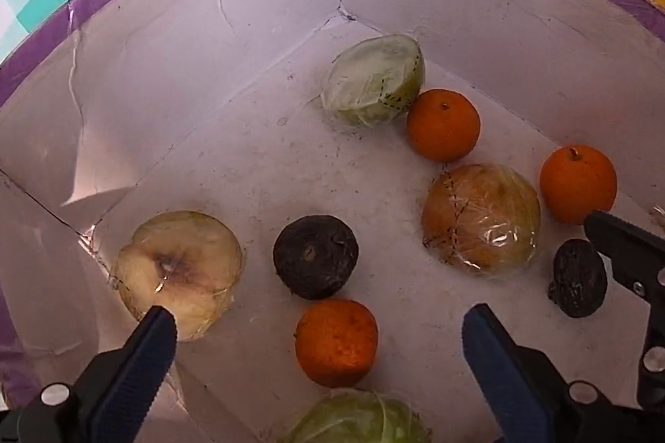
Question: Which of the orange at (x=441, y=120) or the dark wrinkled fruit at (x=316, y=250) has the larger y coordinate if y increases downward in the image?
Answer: the dark wrinkled fruit

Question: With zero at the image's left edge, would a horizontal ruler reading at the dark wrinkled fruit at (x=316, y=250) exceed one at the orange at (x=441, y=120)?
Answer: no

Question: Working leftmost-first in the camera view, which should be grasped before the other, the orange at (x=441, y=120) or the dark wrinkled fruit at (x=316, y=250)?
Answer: the dark wrinkled fruit

